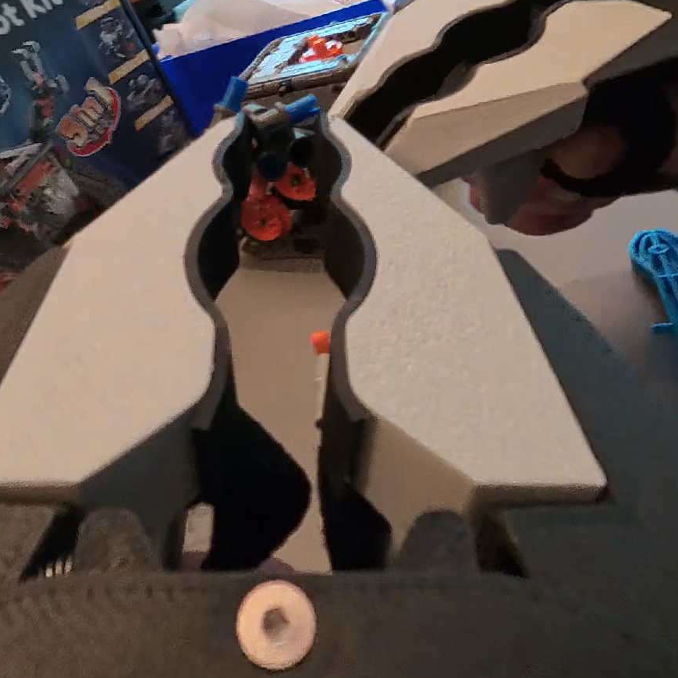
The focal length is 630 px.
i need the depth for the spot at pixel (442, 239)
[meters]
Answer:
0.097m or so.
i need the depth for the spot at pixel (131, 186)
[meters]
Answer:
0.479m or so.
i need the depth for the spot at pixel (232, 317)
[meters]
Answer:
0.404m or so.
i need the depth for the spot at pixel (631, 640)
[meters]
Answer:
0.058m or so.
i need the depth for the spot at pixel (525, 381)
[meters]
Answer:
0.079m or so.
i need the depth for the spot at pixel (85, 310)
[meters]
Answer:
0.082m or so.
